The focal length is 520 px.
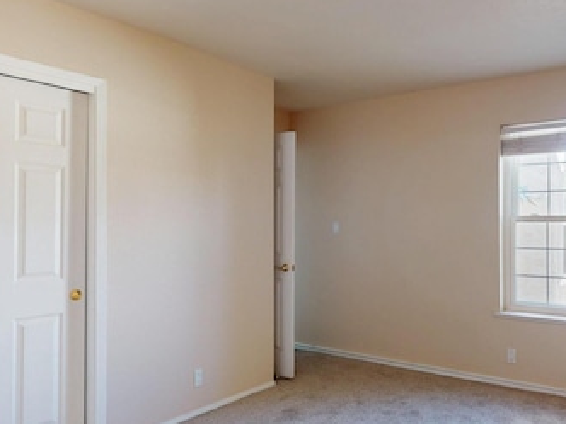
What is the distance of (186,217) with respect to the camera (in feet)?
12.0

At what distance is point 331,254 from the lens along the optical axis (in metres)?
5.23

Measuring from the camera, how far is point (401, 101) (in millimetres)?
4663

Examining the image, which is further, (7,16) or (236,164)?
(236,164)

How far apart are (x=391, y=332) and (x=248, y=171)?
79.4 inches

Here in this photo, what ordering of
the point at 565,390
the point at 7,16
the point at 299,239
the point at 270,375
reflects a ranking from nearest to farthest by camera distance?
the point at 7,16 → the point at 565,390 → the point at 270,375 → the point at 299,239

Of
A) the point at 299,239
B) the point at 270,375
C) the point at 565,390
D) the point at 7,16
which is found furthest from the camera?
the point at 299,239

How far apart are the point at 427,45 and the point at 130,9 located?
1.81m

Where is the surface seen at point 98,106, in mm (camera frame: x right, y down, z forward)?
(-1033, -605, 3191)

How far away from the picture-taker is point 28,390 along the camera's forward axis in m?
2.96

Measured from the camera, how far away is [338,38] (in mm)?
3328

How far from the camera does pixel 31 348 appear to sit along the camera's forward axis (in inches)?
117

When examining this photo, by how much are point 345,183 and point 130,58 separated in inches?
95.0

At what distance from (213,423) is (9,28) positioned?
256 cm

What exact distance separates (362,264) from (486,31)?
8.40ft

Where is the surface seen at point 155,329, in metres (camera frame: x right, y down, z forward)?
(-0.78, 0.75, 3.46)

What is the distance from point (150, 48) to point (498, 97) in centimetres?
264

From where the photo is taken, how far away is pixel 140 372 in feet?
11.0

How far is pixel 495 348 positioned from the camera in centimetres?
400

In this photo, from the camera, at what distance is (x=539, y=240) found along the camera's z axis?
154 inches

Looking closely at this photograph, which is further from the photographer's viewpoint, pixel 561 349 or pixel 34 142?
pixel 561 349

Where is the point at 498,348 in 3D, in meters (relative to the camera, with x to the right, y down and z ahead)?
(1.76, 1.11, 3.98)
